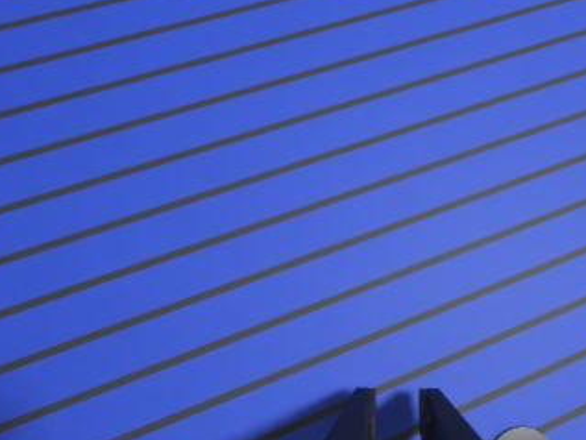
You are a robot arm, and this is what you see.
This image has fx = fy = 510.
<question>Estimate the camera's range to point (464, 84).</question>
<answer>210 mm</answer>
<question>how far left-right is point (464, 84) relative to the hand</question>
<answer>29 mm right</answer>
<question>In the eye-in-hand camera, how far vertically is point (464, 84) from the gripper's approach line?</question>
<answer>111 mm up</answer>
<question>Along the tool's pointing axis, how far past the tip is point (529, 326)?</question>
<answer>25 mm</answer>
<question>my fingertips and point (6, 215), less than 300 mm apart? Yes or no?</question>
<answer>yes</answer>
<question>Left or right: which way must the jaws travel to line up with point (529, 326)?</question>
<answer>right</answer>
<question>Which way in the onboard image, up or down, gets the tool pointing at point (529, 326)?</question>
<answer>up</answer>
